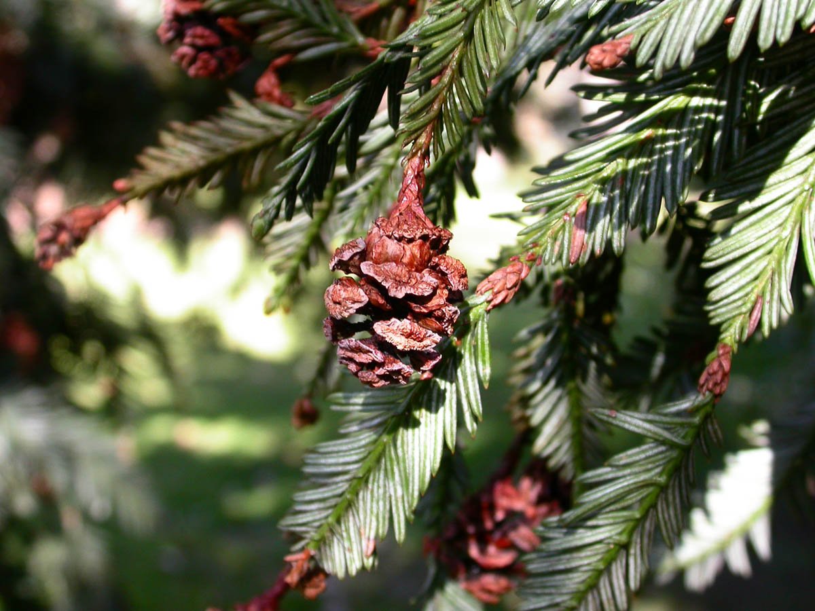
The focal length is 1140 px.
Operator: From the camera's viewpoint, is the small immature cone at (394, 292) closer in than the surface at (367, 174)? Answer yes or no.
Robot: Yes.
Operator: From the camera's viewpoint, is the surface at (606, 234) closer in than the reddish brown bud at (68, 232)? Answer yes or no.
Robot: Yes.
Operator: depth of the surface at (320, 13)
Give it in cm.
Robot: Roughly 17.0cm.
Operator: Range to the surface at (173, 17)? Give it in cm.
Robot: Roughly 17.2cm.
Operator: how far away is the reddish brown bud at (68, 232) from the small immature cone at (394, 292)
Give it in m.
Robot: Roughly 0.063m.
